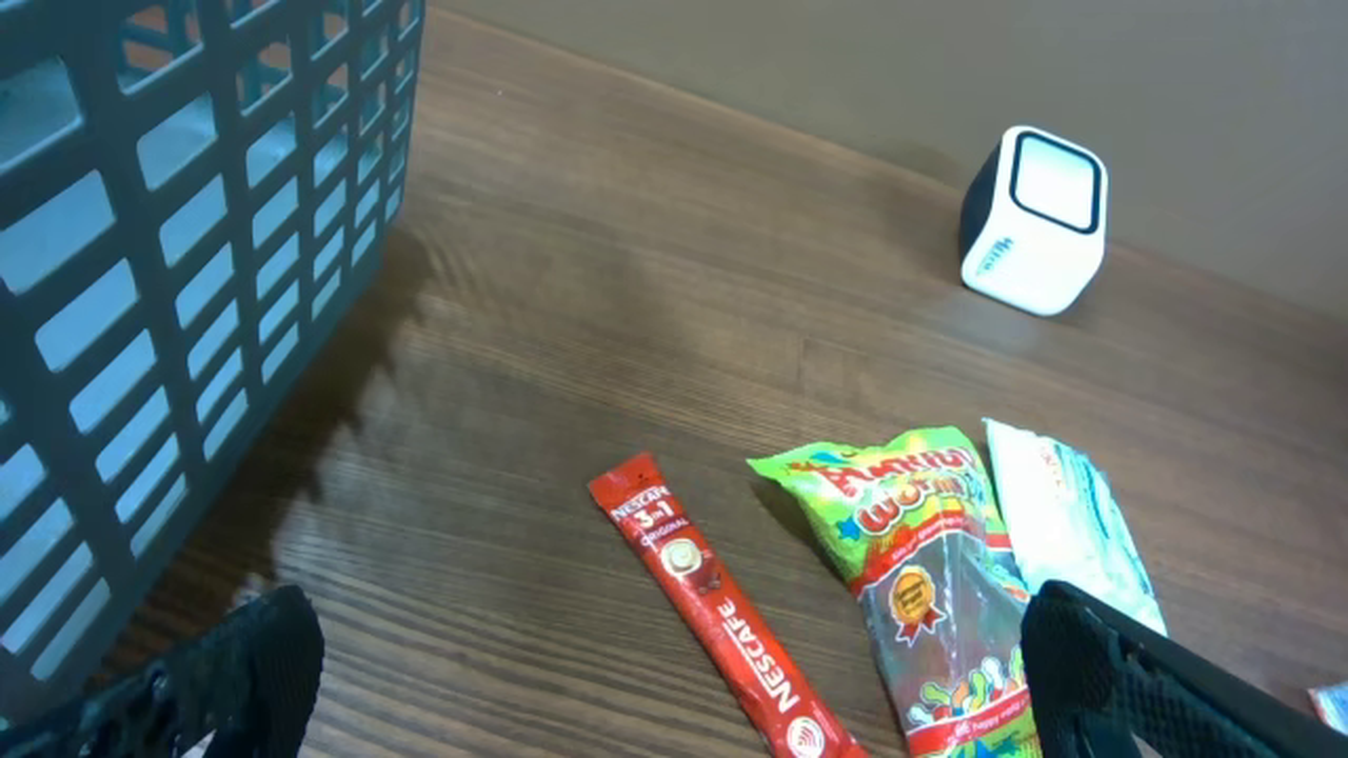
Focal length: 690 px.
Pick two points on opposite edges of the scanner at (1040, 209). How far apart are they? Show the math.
Actual size ~ 14.0 cm
Opposite edges: (1005, 304), (1067, 140)
Apparent size = sqrt((1067 - 1005)**2 + (304 - 140)**2) = 175 px
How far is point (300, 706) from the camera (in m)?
0.088
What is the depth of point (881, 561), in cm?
30.4
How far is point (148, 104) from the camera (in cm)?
14.1
